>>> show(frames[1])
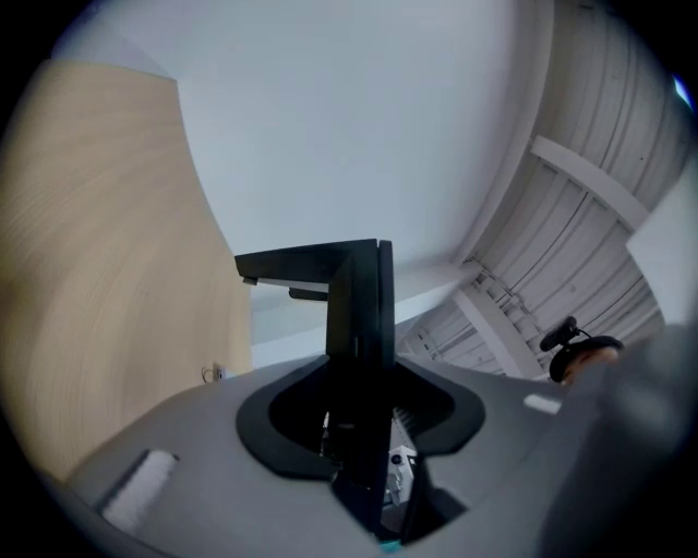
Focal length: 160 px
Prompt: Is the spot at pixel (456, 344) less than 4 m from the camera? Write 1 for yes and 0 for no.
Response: 1

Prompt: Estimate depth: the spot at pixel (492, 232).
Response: 1.28 m.

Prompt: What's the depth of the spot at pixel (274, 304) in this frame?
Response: 1.11 m.

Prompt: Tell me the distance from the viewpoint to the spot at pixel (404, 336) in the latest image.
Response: 3.06 m.

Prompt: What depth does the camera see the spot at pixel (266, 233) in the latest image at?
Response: 0.72 m.

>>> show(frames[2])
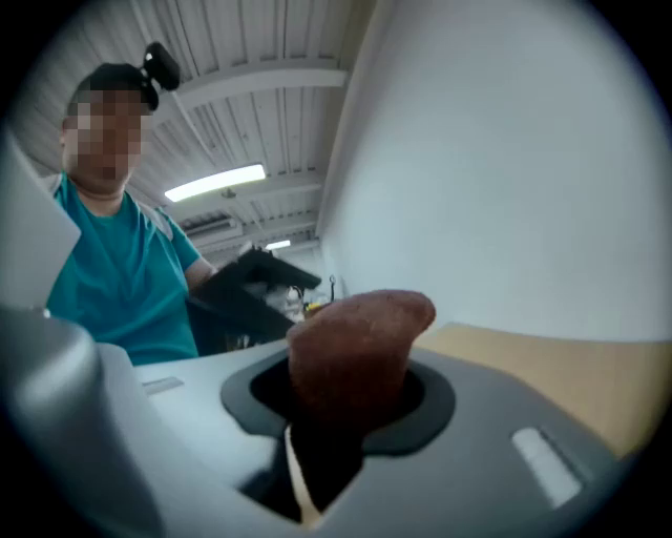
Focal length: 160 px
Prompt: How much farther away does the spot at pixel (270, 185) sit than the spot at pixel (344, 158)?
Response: 0.66 m.

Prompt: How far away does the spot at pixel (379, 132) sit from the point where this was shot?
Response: 0.97 m.

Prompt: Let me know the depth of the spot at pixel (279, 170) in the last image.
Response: 2.27 m.

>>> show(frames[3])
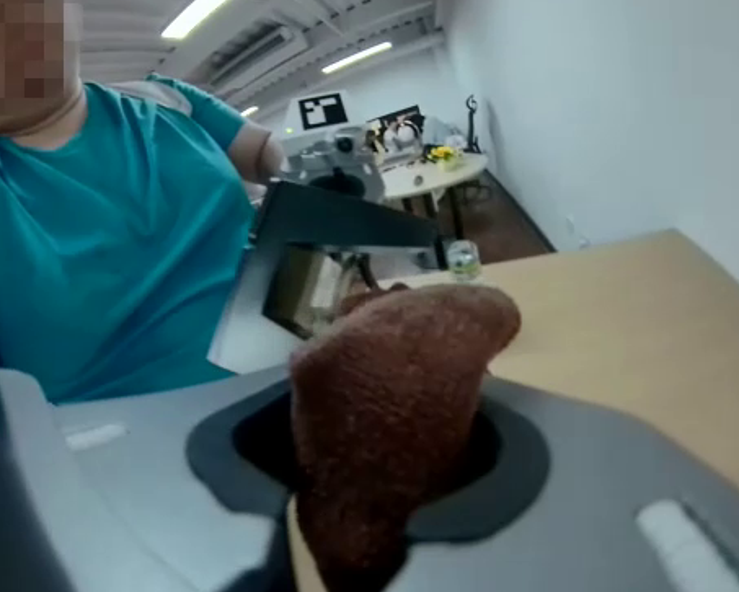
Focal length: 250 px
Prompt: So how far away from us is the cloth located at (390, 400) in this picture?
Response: 0.07 m.

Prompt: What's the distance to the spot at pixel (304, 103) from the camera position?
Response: 0.25 m.

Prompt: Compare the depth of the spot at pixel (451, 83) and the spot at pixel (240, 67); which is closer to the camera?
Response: The spot at pixel (240, 67).

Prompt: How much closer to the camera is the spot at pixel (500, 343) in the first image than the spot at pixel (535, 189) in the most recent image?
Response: 0.38 m.

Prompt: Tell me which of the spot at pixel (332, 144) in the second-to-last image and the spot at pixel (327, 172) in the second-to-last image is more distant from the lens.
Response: The spot at pixel (327, 172) in the second-to-last image.

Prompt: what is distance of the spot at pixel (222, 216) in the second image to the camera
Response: 3.08 m.

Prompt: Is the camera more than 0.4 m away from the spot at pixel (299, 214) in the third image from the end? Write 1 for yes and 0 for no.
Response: 1

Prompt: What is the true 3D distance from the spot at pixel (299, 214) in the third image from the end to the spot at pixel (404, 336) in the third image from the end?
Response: 3.03 m.

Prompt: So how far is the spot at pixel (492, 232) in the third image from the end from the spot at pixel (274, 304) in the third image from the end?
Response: 2.02 m.

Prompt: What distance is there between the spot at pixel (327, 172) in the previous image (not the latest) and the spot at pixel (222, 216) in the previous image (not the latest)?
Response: 2.67 m.

